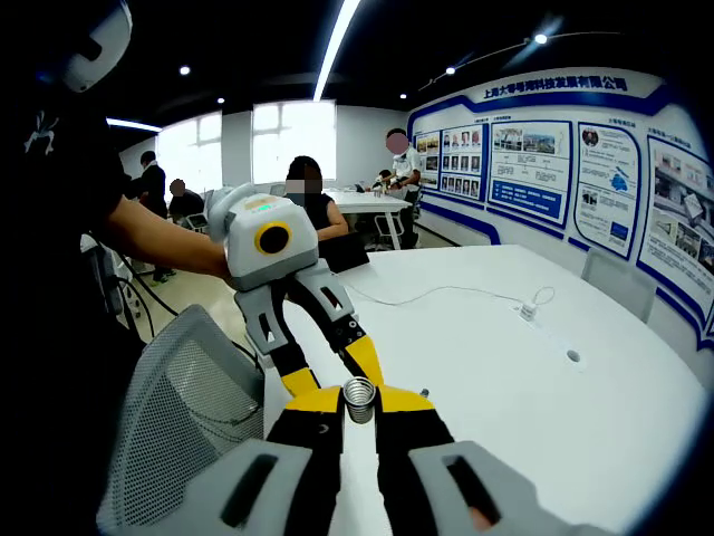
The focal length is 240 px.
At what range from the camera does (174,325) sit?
0.719 ft

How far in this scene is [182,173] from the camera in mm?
3403

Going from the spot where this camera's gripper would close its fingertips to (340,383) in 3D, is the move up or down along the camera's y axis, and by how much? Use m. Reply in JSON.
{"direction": "down", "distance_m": 0.103}

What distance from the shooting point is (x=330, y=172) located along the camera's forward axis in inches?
170.95

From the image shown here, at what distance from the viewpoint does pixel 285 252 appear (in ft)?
0.561

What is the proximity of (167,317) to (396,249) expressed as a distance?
8.093ft

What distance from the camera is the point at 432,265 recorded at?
30.46 inches

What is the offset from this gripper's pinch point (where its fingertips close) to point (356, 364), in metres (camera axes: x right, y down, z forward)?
(-0.007, 0.003, 0.039)

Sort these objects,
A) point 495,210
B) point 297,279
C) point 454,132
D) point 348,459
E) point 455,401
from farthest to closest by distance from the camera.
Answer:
point 454,132 → point 495,210 → point 455,401 → point 348,459 → point 297,279

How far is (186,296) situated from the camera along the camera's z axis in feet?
6.650

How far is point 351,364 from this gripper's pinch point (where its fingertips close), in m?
0.045

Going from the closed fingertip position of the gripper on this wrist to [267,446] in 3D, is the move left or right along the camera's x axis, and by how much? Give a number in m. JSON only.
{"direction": "left", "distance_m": 0.031}

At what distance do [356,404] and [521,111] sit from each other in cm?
298.5

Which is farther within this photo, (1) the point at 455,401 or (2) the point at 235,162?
(2) the point at 235,162

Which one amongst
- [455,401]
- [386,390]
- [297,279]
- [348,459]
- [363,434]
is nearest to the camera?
[386,390]

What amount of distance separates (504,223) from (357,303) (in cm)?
260.8

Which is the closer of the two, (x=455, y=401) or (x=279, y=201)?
(x=279, y=201)

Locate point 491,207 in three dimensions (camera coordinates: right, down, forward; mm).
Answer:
(1640, -873, 2549)

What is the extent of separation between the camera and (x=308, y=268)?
0.198 metres

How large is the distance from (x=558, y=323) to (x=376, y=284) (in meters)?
0.523

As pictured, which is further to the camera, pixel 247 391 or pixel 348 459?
pixel 247 391

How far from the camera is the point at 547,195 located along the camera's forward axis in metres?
1.688

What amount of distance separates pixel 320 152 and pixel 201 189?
100.08 inches

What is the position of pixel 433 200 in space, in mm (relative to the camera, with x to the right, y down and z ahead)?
(1287, -1354, 3902)

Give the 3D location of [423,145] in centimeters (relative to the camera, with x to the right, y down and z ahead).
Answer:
(117.0, -245.9, 383.0)

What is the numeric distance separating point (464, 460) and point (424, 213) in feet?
15.108

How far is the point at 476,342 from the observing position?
1.367 ft
